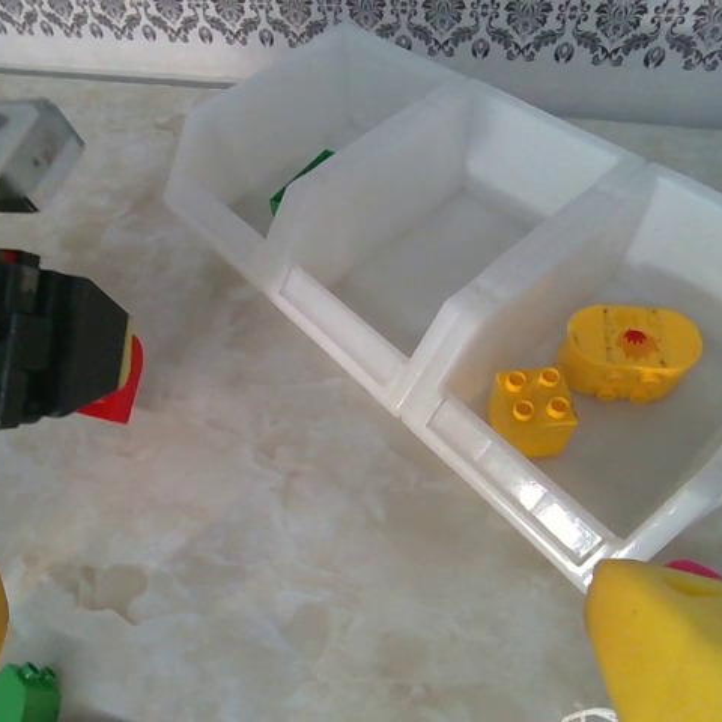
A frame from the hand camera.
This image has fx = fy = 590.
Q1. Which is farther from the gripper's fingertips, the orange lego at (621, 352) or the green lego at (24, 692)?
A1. the orange lego

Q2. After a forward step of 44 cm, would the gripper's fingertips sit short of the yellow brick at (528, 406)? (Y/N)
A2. N

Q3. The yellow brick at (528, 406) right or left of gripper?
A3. right

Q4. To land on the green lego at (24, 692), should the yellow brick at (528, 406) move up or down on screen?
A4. down

